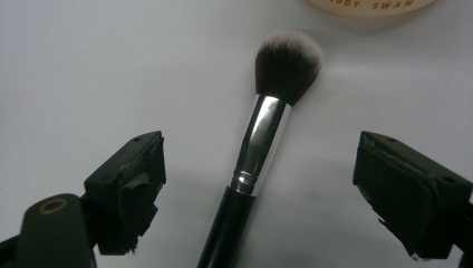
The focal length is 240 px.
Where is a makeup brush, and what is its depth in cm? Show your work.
Pixel: (288, 64)
Endpoints: (206, 240), (301, 33)
Size in pixels = √((301 − 206)² + (240 − 33)²) = 228 px
Real size ≈ 11.7 cm
Distance from the camera = focal length × real size ÷ size in pixels = 240 × 11.7 ÷ 228 = 12.3 cm
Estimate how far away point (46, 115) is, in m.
0.18
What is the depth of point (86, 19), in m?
0.19
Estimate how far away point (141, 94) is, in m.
0.17
